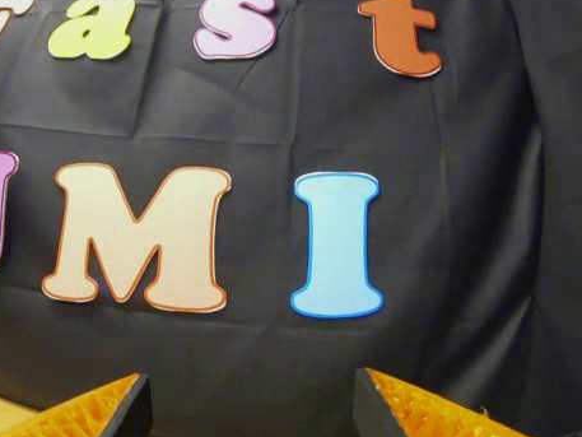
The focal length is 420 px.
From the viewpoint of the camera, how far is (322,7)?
0.872 m

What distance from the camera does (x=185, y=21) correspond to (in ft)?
2.746

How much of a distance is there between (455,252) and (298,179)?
14.15 inches

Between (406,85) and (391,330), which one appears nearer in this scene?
(391,330)

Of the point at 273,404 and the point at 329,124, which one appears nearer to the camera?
the point at 273,404

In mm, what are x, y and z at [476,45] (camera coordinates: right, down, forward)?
(481, -483, 870)

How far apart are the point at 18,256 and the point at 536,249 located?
3.667 feet

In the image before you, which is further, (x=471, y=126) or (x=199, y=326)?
(x=471, y=126)

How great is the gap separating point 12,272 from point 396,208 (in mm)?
797

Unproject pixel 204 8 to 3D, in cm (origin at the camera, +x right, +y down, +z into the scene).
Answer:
(-20.0, -57.2, 84.7)

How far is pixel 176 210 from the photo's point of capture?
2.480 feet

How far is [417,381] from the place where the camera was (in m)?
0.745

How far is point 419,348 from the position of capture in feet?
2.457

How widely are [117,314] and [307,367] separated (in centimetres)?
37.4

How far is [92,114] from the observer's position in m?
0.769

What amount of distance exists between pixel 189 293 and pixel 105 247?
0.191 meters

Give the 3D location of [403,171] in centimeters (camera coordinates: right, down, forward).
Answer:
(23.0, -10.6, 80.7)

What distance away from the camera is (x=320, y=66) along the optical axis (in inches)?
33.15

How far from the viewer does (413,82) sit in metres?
0.849

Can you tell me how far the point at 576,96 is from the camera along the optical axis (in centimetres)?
72.7

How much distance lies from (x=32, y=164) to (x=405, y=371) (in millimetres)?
904
